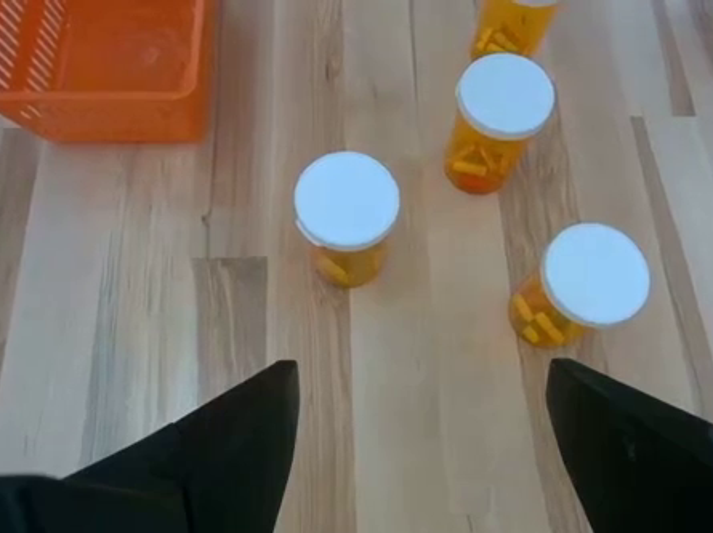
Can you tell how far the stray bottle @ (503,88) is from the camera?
0.243 m

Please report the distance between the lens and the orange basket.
0.309 m

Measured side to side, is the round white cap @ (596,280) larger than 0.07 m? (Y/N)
N

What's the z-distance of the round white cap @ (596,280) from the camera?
0.215 m

